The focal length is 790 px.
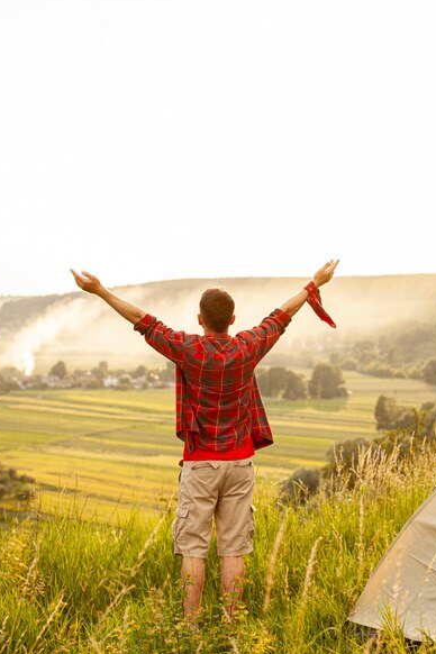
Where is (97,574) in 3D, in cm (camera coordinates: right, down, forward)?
(-78, 160, 511)

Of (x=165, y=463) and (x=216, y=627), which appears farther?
(x=165, y=463)

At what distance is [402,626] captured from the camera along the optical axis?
4007 mm

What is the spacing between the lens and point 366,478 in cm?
611

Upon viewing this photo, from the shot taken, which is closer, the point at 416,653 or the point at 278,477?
the point at 416,653

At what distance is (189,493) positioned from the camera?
4.31m

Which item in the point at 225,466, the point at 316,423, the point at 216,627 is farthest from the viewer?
the point at 316,423

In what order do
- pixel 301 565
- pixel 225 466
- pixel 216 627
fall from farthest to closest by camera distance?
pixel 301 565 → pixel 225 466 → pixel 216 627

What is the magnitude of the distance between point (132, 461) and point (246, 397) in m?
59.6

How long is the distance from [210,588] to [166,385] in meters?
72.3

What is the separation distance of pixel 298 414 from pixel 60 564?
58794 mm

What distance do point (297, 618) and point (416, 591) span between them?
0.64 meters

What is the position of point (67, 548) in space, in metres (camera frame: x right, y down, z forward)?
(-1.01, 1.50, 5.35)

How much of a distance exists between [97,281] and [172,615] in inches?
73.1

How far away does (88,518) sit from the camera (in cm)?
590

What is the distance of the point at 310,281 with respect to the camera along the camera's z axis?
489cm

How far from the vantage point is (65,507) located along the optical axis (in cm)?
591

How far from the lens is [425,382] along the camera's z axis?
58.2m

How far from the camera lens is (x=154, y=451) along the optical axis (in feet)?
219

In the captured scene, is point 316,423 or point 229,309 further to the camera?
point 316,423

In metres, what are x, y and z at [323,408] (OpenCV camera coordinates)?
(8.51, 6.60, 64.08)

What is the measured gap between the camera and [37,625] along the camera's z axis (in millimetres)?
4310

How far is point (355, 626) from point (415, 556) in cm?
51
